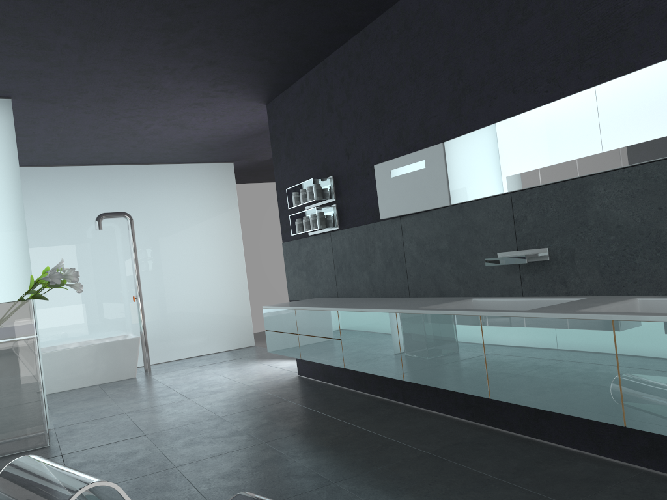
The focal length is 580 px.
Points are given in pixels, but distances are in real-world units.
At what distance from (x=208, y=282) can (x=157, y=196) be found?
6.27 ft

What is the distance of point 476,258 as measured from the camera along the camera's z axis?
4.67 metres

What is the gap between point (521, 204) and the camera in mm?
4204

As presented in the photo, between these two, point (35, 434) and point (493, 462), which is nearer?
point (493, 462)

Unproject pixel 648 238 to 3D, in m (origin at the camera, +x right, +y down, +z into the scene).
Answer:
(1.85, -0.14, 3.39)

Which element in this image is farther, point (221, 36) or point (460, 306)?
point (221, 36)

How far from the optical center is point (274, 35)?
5670mm

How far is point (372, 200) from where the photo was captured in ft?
19.5

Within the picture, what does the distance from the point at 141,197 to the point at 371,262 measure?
640 centimetres

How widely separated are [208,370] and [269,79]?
4.81 m

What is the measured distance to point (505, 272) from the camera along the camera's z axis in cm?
441

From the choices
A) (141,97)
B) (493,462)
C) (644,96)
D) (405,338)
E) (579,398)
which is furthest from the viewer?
(141,97)

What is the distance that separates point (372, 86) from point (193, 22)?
5.87 feet

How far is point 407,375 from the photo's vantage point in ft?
14.5

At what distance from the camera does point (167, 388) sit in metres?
8.18

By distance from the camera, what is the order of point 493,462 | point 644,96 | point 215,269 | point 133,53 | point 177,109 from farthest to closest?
point 215,269 → point 177,109 → point 133,53 → point 493,462 → point 644,96

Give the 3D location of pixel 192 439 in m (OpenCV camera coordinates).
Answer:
(-1.33, 1.67, 5.46)

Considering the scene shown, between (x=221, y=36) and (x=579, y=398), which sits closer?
(x=579, y=398)

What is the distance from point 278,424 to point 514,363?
2.89 m

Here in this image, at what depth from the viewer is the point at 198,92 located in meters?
7.15

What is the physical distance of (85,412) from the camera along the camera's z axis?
23.8 feet

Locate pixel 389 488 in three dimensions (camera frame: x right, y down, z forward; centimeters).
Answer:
(36, 147, 375)

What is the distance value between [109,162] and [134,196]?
29.5 inches
